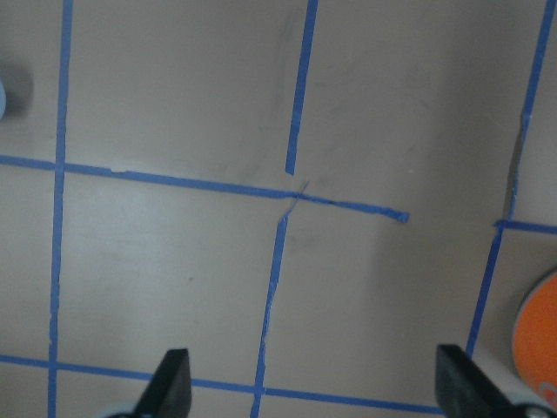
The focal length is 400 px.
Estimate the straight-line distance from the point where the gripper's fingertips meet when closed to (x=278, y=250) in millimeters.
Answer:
284

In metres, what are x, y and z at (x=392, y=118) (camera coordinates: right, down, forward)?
(0.118, -0.096, 0.421)

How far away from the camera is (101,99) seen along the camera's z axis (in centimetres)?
41.8

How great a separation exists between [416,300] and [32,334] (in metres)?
0.437

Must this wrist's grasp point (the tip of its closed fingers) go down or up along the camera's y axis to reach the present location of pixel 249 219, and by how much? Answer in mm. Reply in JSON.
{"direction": "up", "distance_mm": 49}

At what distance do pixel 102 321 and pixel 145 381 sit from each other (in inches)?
3.42

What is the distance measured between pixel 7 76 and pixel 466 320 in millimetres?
560

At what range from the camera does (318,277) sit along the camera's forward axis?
44.8cm

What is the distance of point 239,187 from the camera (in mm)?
433

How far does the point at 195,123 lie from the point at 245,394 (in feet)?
1.032

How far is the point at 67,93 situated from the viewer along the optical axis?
0.417m

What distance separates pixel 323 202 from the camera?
17.13 inches

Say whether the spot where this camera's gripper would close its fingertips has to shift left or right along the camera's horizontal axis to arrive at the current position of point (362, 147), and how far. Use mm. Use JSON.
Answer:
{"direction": "right", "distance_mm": 75}

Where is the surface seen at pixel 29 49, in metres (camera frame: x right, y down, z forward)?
(-0.256, -0.165, 0.411)

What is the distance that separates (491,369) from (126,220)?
0.447 m

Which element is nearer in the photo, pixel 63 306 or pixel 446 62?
pixel 446 62

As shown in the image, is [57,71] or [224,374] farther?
[224,374]

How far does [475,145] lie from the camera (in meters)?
0.426

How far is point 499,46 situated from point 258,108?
0.254 m

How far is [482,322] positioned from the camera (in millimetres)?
457

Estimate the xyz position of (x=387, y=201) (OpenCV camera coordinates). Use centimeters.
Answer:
(11.6, -1.0, 43.5)

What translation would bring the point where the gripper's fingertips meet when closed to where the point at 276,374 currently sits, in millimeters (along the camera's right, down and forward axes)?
(-16, 132, 307)

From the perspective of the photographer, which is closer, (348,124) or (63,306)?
(348,124)

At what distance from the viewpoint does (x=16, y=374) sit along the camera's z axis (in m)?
0.467

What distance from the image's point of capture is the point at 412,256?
0.444 m
